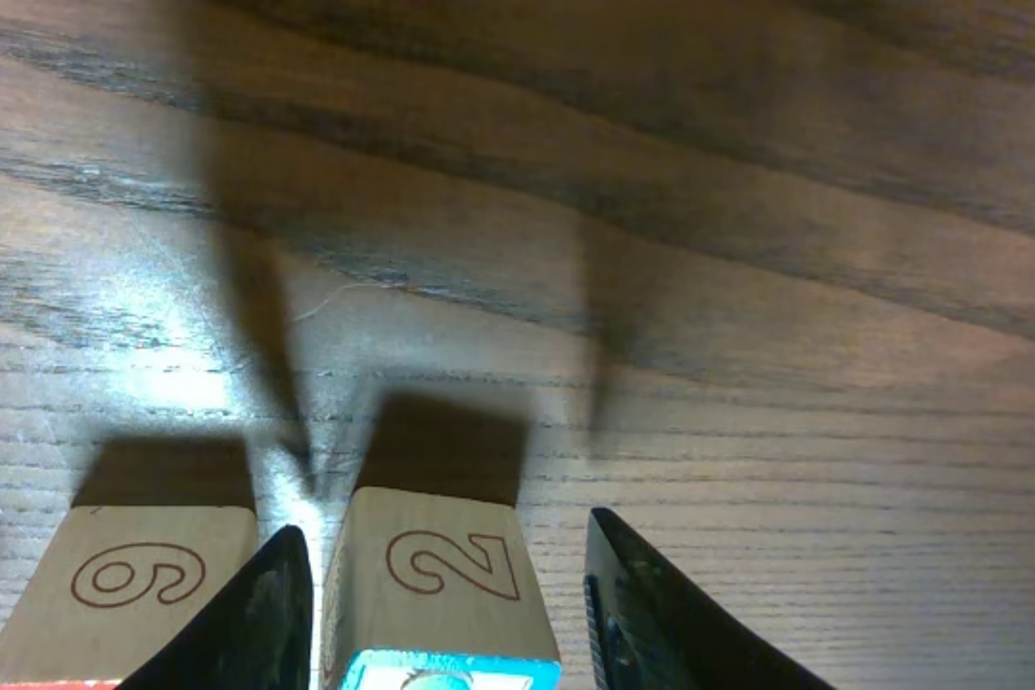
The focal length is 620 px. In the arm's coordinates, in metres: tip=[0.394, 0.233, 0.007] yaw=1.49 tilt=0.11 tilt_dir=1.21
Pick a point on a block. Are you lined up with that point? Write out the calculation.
Block: pixel (434, 614)
Going straight down, the gripper lands at: (429, 570)
Error right in the image ≈ 0.000 m
Error up in the image ≈ 0.002 m
Image right, in the arm's axes = (cos(yaw), sin(yaw)) = (cos(1.49), sin(1.49)) = (0.081, 0.997)
Image up, in the arm's axes = (-sin(yaw), cos(yaw)) = (-0.997, 0.081)
Move = error right × image right + error up × image up = 0.000 × (0.081, 0.997) + 0.002 × (-0.997, 0.081) = (-0.002, 0.000) m
Target = tip + move = (0.394, 0.233) + (-0.002, 0.000) = (0.392, 0.233) m
Distance to move = √((-0.002)² + 0.000²) = 0.002 m
Lined up (within 0.02 m)? 0.002 < 0.02, so yes
